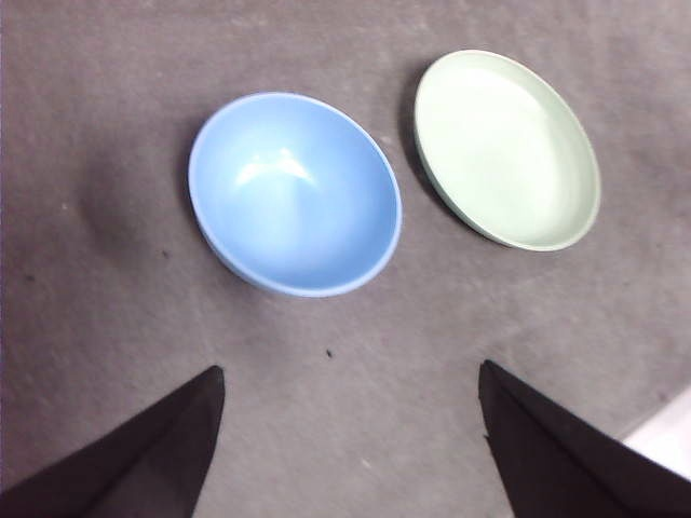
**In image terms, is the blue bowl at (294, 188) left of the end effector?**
Yes.

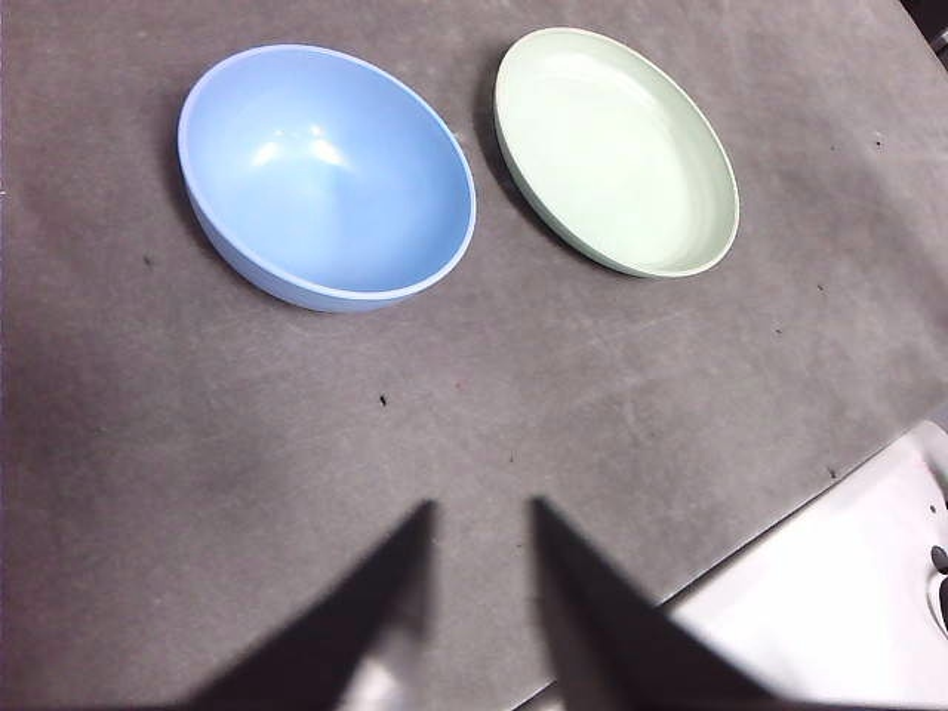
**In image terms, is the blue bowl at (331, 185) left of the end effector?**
Yes.

